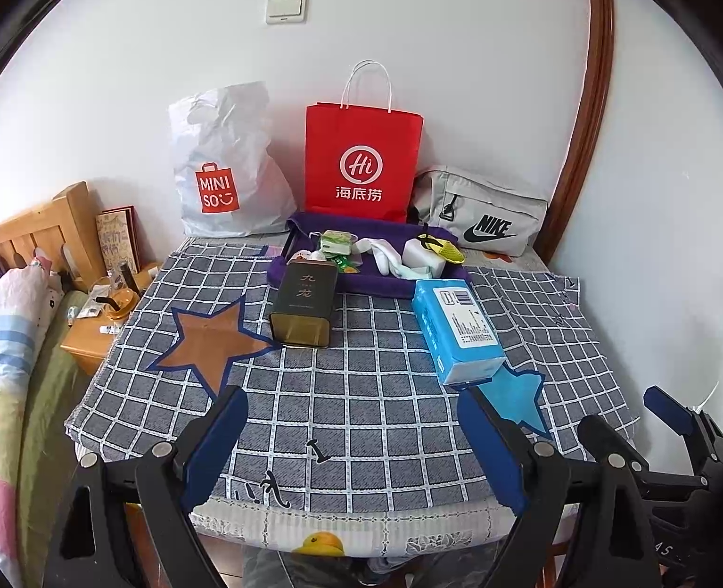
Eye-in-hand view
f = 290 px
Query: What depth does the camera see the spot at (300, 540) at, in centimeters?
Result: 20.5 centimeters.
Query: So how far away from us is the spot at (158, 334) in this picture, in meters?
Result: It's roughly 0.358 meters from the lens.
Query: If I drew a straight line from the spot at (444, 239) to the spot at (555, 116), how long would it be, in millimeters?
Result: Roughly 522 millimeters.
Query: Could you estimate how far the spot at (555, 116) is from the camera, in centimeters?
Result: 55.3 centimeters from the camera.
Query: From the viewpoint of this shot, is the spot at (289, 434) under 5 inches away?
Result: No.
